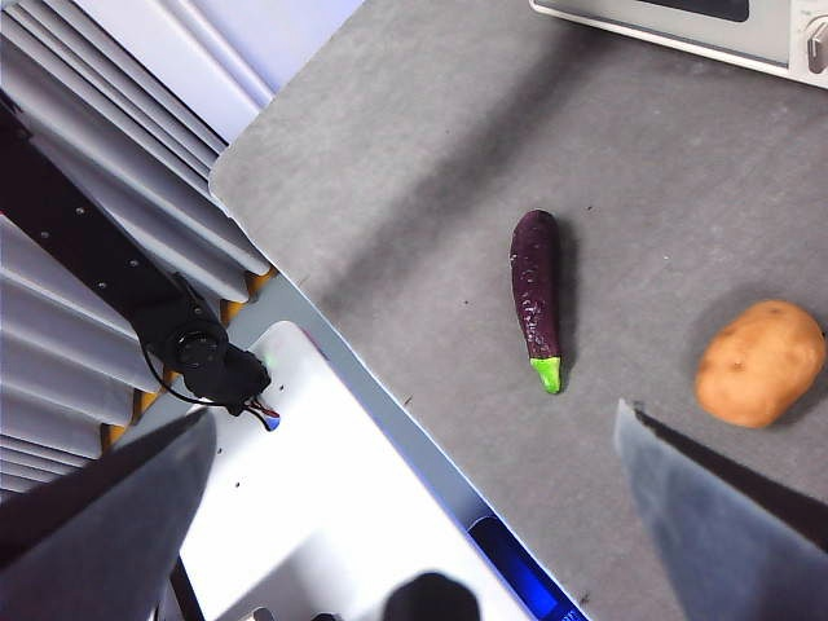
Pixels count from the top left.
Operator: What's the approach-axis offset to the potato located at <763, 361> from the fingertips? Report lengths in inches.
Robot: 8.4 in
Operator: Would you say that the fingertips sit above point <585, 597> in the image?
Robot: yes
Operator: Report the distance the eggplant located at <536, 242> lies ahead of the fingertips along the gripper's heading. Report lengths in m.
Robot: 0.376 m
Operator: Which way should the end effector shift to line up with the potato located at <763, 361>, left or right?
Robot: right
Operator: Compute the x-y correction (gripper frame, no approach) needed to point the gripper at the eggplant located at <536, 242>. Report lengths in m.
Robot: right 0.098 m, down 0.057 m
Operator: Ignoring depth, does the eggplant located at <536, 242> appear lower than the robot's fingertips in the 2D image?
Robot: no
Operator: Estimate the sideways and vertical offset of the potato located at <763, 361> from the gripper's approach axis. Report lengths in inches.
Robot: right 8.4 in, down 3.6 in
